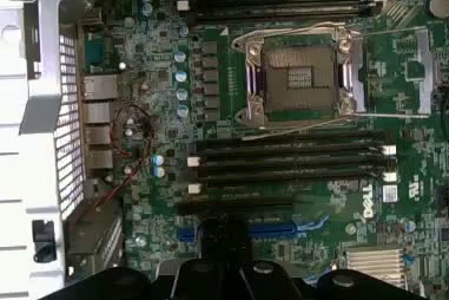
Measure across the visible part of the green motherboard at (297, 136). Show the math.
Actual span ≈ 25.4 cm
Edge pixels: (113, 141), (440, 133)
Span in the image = √((440 - 113)² + (141 - 133)²) = 327 px
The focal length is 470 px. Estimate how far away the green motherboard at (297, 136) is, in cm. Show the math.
Distance from the camera = focal length × actual span / span in the image = 470 × 25.4 / 327 = 36.5 cm
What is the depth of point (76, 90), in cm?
31.7
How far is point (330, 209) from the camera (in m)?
0.362
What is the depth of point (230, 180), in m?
0.357
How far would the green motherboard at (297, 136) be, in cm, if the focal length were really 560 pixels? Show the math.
Distance from the camera = focal length × actual span / span in the image = 560 × 25.4 / 327 = 43.5 cm
